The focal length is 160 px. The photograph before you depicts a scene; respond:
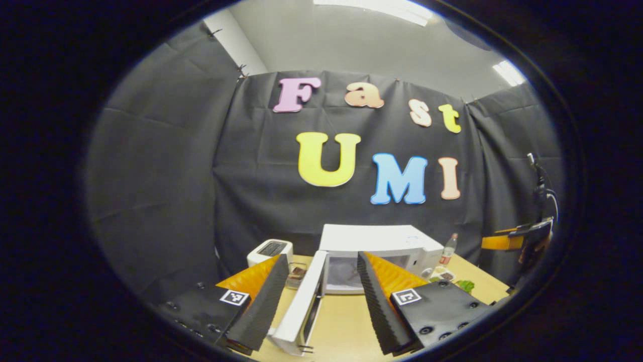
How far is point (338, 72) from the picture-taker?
0.880 m

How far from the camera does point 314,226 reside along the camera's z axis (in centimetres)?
83.9

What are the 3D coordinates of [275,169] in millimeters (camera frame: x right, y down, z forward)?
(-251, -97, 847)

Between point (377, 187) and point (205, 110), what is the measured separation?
1.119m

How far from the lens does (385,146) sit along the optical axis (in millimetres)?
861

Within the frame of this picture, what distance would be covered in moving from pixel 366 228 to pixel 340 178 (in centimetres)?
33.7

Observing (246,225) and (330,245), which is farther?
(246,225)

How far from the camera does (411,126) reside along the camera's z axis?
0.835 m

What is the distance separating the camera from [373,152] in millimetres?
867

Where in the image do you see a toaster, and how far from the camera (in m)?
(270, 250), 0.559 m

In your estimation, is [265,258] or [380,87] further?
[380,87]

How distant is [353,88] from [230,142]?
2.872ft

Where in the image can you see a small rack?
(295, 275)

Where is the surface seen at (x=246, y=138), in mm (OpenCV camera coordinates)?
(-447, -312, 845)

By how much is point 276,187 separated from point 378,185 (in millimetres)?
562

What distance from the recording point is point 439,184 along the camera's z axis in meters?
0.830

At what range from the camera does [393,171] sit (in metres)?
0.856

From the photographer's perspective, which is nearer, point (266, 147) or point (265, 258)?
point (265, 258)

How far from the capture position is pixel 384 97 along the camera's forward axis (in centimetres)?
84.8
